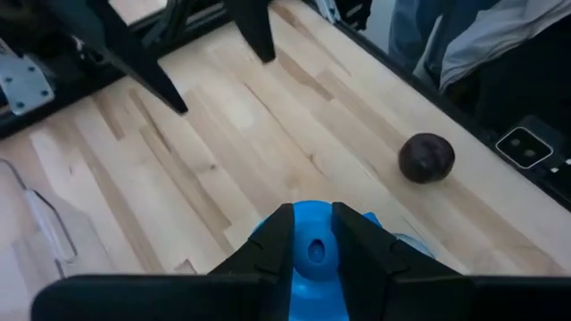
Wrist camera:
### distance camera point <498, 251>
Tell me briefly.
Approximately 30.2 centimeters.

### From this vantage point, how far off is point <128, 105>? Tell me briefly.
It's about 39.3 centimeters away.

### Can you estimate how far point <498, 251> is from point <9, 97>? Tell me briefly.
That's roughly 61.5 centimeters.

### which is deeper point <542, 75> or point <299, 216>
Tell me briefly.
Point <542, 75> is further away.

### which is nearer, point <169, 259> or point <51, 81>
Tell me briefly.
Should be point <169, 259>.

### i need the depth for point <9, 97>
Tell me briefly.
Estimated at 37.2 centimeters.

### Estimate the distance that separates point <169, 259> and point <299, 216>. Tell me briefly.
Around 24.8 centimeters, point to point.

